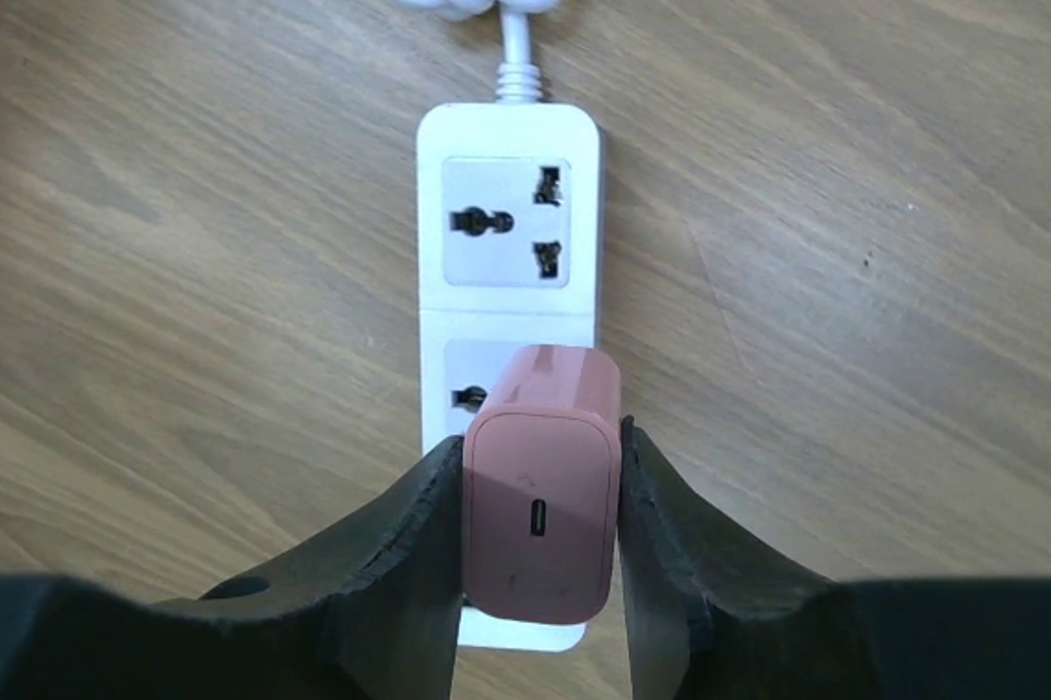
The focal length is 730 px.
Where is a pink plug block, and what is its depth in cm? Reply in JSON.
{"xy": [543, 455], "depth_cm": 12.5}
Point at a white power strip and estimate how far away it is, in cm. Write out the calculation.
Position in the image: (511, 172)
Opposite edges: (419, 276), (600, 276)
Span in the image = 600 - 419 = 181 px
Real span ≈ 4.9 cm
Distance from the camera = focal length * real span / span in the image = 730 * 4.9 / 181 = 19.8 cm
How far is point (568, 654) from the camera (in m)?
0.25
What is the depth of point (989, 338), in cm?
22.0
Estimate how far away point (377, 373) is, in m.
0.24
